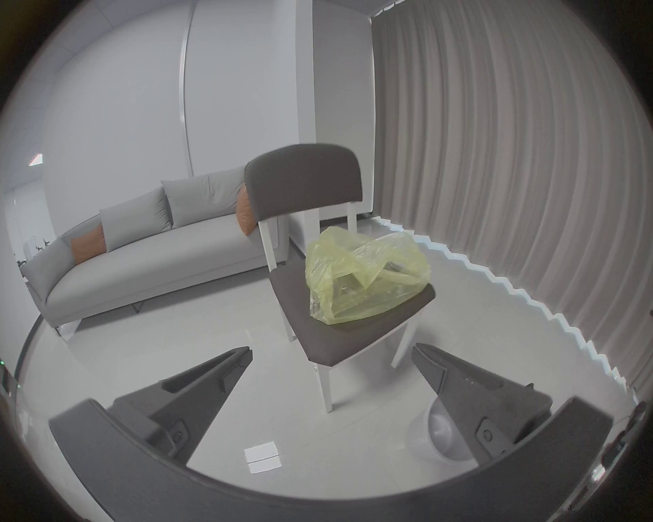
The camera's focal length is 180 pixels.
depth reading for the surface at x=211, y=264 ... 97.1cm
camera depth of the surface at x=353, y=412 ... 51.7cm
the surface at x=304, y=291 depth estimate ... 44.9cm
range to the surface at x=174, y=344 ... 72.6cm
estimated depth of the surface at x=225, y=258 ... 99.4cm
the surface at x=420, y=202 depth ... 159.6cm
